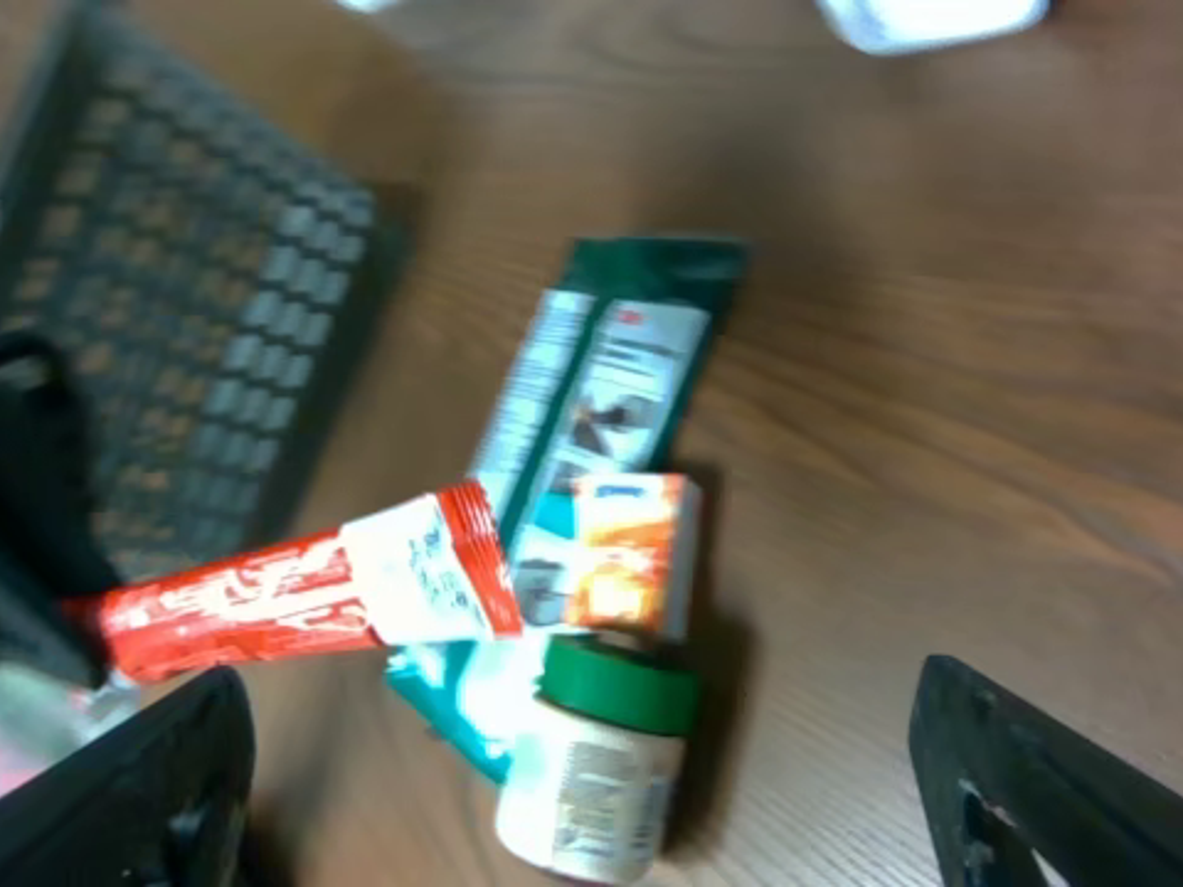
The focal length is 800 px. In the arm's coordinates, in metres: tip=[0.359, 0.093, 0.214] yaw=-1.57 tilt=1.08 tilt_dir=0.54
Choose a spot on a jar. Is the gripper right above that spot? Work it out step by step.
Jar: at (609, 715)
Where the gripper would land: (1084, 778)
Gap right in the image ~ -0.143 m
Gap up in the image ~ 0.023 m
Image right, in the arm's axes = (cos(yaw), sin(yaw)) = (cos(-1.57), sin(-1.57)) = (0.001, -1.000)
Image up, in the arm's axes = (-sin(yaw), cos(yaw)) = (1.000, 0.001)
Move = gap right * image right + gap up * image up = -0.143 * (0.001, -1.000) + 0.023 * (1.000, 0.001) = (0.023, 0.143) m
New position = tip + move = (0.359, 0.093) + (0.023, 0.143) = (0.382, 0.236) m
Length of the move = sqrt(0.023**2 + 0.143**2) = 0.145 m
Lined up (within 0.02 m)? 0.145 >= 0.02, so no
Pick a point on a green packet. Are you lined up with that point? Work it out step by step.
Green packet: at (592, 397)
Where the gripper would land: (1084, 778)
Gap right in the image ~ -0.189 m
Gap up in the image ~ 0.193 m
Image right, in the arm's axes = (cos(yaw), sin(yaw)) = (cos(-1.57), sin(-1.57)) = (0.001, -1.000)
Image up, in the arm's axes = (-sin(yaw), cos(yaw)) = (1.000, 0.001)
Move = gap right * image right + gap up * image up = -0.189 * (0.001, -1.000) + 0.193 * (1.000, 0.001) = (0.193, 0.189) m
New position = tip + move = (0.359, 0.093) + (0.193, 0.189) = (0.552, 0.282) m
Length of the move = sqrt(0.193**2 + 0.189**2) = 0.270 m
Lined up (within 0.02 m)? 0.270 >= 0.02, so no
